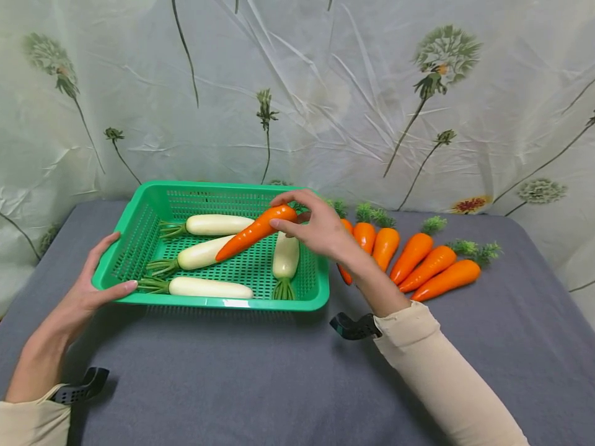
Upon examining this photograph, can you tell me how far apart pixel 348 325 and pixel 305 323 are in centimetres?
12.5

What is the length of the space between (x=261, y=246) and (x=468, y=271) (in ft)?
1.258

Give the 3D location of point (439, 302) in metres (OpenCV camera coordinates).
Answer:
(0.257, 0.161, 0.555)

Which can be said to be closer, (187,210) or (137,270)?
(137,270)

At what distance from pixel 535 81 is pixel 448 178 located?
0.214 m

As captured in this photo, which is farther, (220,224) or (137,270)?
(220,224)

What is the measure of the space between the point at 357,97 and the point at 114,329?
59.4 centimetres

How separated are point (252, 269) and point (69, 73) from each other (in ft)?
1.578

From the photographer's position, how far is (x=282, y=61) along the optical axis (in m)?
0.451

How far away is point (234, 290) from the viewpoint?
1.565 ft

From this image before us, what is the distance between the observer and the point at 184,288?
47.0 centimetres

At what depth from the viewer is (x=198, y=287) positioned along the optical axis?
472 mm

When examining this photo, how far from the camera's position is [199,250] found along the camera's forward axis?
509 millimetres

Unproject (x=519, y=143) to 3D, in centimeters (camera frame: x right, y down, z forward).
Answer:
(38.4, -15.3, 54.5)

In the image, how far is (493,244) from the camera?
575mm

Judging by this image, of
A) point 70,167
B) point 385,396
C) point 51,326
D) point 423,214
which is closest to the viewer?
point 51,326

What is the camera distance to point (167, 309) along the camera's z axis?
48.0 cm

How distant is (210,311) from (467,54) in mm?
584

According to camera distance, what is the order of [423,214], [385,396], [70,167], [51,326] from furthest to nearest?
1. [423,214]
2. [70,167]
3. [385,396]
4. [51,326]

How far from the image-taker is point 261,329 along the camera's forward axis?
48.8 cm

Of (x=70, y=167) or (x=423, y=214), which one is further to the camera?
(x=423, y=214)

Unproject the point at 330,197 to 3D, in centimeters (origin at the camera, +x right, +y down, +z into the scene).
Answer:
(7.2, -6.4, 66.6)

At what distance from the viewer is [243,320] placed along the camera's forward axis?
491 millimetres
